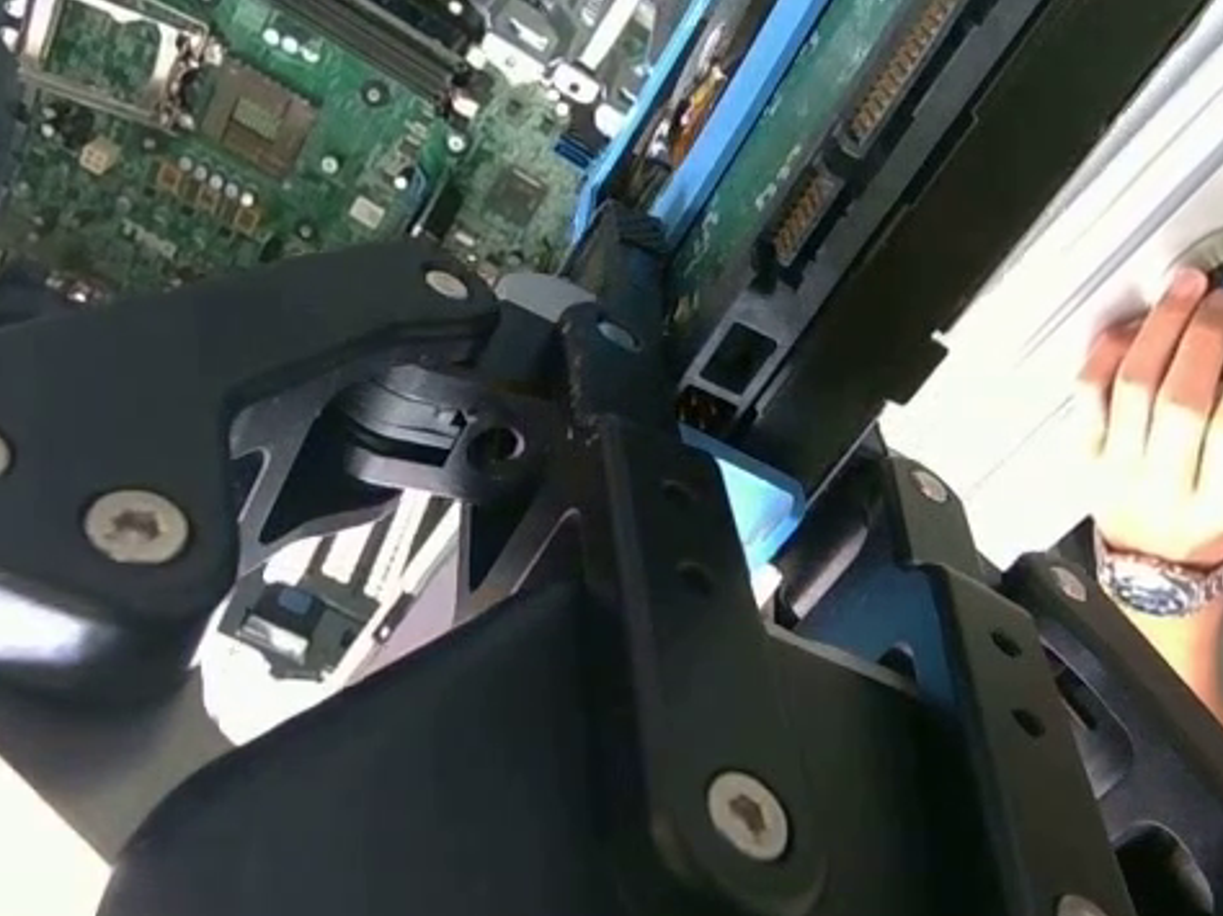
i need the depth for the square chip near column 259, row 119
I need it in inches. 17.0 inches.
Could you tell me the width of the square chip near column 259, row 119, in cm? 4.2 centimetres.
